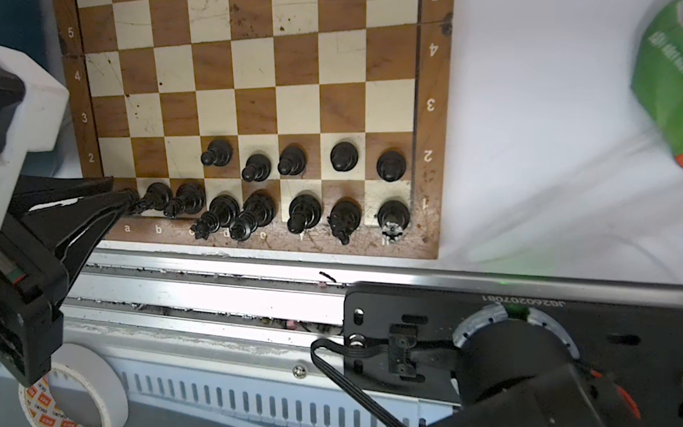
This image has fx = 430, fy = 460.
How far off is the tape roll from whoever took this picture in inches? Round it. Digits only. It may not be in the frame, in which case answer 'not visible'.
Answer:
14
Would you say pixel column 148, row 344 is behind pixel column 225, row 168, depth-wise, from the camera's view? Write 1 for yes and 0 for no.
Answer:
1
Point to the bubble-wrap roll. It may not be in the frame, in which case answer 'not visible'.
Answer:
not visible
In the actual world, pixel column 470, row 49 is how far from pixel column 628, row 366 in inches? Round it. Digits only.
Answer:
7
